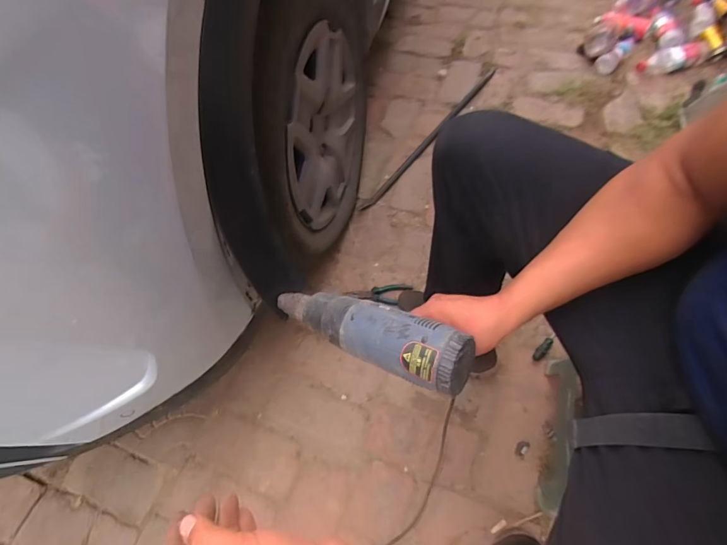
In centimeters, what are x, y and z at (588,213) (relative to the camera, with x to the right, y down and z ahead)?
(25.9, -6.8, 46.2)

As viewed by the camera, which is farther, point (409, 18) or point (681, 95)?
point (409, 18)

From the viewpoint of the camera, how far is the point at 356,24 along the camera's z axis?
96.2 centimetres

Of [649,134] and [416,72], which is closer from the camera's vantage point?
[649,134]

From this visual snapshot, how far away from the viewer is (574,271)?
18.17 inches

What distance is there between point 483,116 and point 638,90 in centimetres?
108.5

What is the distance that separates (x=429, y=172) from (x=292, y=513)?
3.157 ft

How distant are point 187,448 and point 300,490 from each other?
0.898 feet

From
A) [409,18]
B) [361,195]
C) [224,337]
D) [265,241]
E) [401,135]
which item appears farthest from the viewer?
[409,18]

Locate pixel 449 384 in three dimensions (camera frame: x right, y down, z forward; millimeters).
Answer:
(86, 113, 404)

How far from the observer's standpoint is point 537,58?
147.2 centimetres

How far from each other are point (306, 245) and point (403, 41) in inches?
45.44

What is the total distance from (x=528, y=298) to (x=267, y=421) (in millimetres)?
663

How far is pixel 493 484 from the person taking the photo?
0.798 metres

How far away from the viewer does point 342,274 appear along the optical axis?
108.4cm

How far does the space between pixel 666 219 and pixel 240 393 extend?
866 millimetres

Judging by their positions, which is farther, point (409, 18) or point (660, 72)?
point (409, 18)

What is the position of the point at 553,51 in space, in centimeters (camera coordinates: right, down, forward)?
(70.2, -81.9, 148.4)

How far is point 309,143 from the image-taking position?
80.2 cm

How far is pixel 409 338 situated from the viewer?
436 millimetres

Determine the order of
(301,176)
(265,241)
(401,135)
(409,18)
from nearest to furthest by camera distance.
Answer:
(265,241) → (301,176) → (401,135) → (409,18)

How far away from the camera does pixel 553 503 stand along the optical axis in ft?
2.504

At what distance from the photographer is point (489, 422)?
2.793ft
